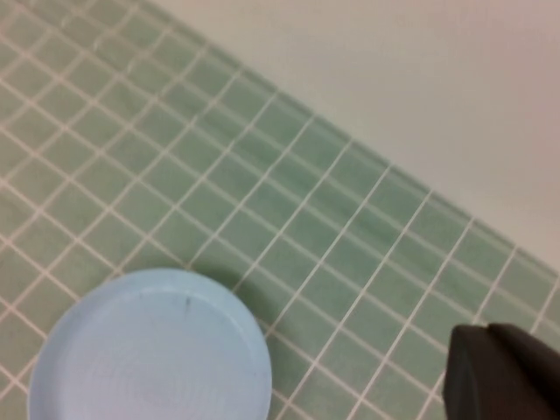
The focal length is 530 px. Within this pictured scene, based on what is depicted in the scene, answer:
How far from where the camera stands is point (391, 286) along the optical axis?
51.9 cm

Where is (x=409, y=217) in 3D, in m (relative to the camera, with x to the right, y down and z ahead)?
(0.143, 0.000, 0.554)

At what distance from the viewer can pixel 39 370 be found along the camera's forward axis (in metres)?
0.440

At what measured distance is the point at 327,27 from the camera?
48.6 cm

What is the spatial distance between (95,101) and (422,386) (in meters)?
0.443

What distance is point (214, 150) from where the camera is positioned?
22.36 inches

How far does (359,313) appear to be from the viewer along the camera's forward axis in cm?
50.4

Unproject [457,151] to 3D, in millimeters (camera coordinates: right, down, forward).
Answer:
(174, -62, 500)

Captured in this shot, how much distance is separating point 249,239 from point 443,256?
0.196m

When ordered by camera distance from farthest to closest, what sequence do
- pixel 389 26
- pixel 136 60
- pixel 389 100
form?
1. pixel 136 60
2. pixel 389 100
3. pixel 389 26

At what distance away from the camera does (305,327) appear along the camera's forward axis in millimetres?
493

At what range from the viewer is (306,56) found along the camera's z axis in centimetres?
53.6

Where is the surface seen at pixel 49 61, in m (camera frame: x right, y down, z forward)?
(-0.250, -0.175, 0.600)

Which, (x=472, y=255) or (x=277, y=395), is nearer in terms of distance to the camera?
(x=277, y=395)

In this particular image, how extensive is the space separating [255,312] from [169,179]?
0.167 m

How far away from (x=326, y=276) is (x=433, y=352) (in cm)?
12.0

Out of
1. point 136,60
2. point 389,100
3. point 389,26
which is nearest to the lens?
point 389,26

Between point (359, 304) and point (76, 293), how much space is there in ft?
0.866

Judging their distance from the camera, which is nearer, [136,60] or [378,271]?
[378,271]

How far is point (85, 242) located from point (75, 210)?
0.121ft

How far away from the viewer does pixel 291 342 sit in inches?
19.13

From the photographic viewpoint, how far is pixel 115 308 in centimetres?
47.3

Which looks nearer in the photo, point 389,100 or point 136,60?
point 389,100
